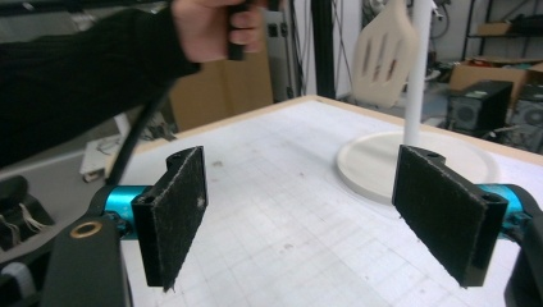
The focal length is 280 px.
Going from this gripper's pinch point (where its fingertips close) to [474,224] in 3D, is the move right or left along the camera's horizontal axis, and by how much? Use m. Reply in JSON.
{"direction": "right", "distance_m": 0.040}

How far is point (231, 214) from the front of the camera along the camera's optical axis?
1.177ft

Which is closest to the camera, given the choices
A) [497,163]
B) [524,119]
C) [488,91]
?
[497,163]

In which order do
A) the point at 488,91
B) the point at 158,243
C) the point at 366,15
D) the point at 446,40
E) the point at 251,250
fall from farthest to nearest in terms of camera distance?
the point at 446,40 → the point at 366,15 → the point at 488,91 → the point at 251,250 → the point at 158,243

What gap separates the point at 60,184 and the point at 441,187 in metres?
2.46

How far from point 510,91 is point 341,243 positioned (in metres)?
1.78

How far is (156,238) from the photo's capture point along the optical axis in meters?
0.07

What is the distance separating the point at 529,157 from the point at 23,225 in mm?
1960

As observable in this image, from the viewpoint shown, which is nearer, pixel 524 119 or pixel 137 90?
pixel 137 90

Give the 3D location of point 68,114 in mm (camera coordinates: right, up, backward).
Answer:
(-218, 42, -298)

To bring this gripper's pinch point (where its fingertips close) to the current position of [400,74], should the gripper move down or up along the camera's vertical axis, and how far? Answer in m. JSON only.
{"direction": "up", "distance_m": 0.095}

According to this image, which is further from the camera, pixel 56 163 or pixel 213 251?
pixel 56 163

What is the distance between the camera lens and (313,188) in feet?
1.26

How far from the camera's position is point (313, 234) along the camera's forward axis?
0.31 metres

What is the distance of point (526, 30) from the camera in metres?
2.21

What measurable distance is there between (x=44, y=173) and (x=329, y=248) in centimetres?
266.9

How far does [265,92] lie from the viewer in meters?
2.14

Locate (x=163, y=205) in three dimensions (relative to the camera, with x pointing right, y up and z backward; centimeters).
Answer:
(-2.6, -1.3, -6.8)

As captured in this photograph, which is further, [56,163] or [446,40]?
[446,40]

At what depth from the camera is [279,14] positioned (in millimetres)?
2137

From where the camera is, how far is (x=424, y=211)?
8.7 centimetres

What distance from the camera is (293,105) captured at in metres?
0.73

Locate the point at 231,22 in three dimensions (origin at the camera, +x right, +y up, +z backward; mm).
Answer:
(-44, 143, -302)

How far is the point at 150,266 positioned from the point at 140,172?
0.48m

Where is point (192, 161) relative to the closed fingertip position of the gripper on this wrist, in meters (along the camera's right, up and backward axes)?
(-0.034, 0.004, 0.023)

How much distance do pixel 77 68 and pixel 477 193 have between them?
1.124 feet

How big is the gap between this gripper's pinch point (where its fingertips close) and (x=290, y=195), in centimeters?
27.0
